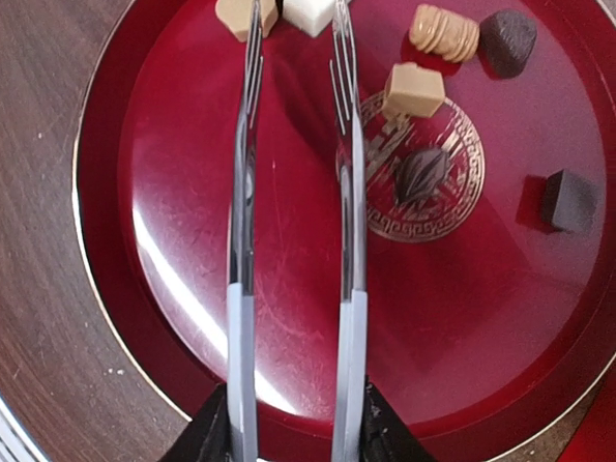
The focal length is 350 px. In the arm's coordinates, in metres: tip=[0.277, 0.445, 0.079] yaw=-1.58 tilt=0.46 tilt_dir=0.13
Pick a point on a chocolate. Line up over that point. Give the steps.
Chocolate: pixel (508, 34)
Where the gripper would land: (304, 337)
Error right in the image ≈ 0.100 m
Error up in the image ≈ 0.137 m
Image right, in the arm's axes = (cos(yaw), sin(yaw)) = (cos(-1.58), sin(-1.58)) = (-0.009, -1.000)
Image up, in the arm's axes = (-sin(yaw), cos(yaw)) = (1.000, -0.009)
Move = error right × image right + error up × image up = 0.100 × (-0.009, -1.000) + 0.137 × (1.000, -0.009) = (0.136, -0.101) m
Goal = tip + move = (0.277, 0.445) + (0.136, -0.101) = (0.413, 0.344) m
Distance to move = √(0.136² + (-0.101)²) = 0.169 m
Lined up to begin with (within 0.02 m)? 0.169 ≥ 0.02, so no
